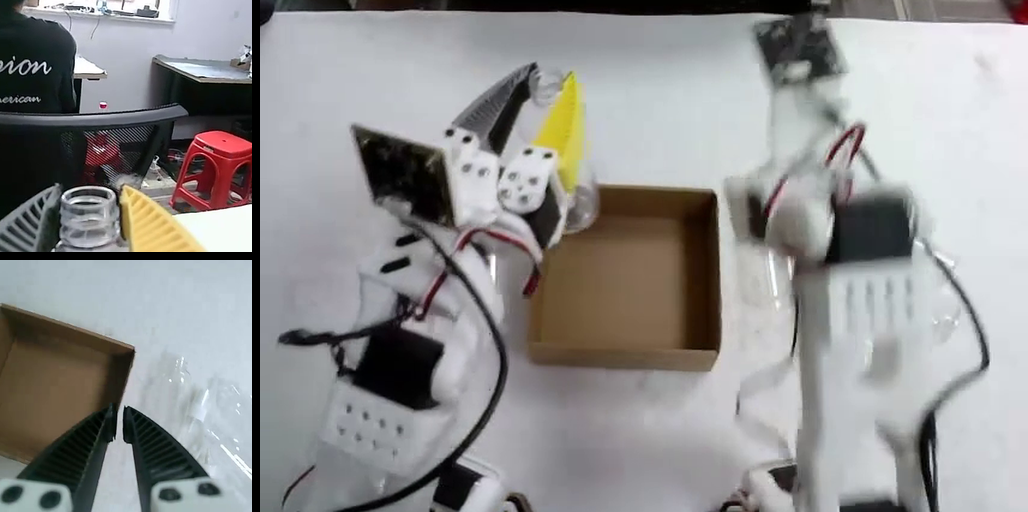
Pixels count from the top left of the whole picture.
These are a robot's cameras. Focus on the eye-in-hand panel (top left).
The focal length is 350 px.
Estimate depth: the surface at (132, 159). Approx. 63.8 centimetres.
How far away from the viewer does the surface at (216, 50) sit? Approx. 241.2 centimetres.
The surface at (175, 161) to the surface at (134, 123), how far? Approx. 185.9 centimetres.
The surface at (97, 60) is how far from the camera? Approx. 210.0 centimetres.
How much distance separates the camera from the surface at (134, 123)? Approx. 51.3 centimetres.
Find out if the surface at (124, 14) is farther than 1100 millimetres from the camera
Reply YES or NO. YES.
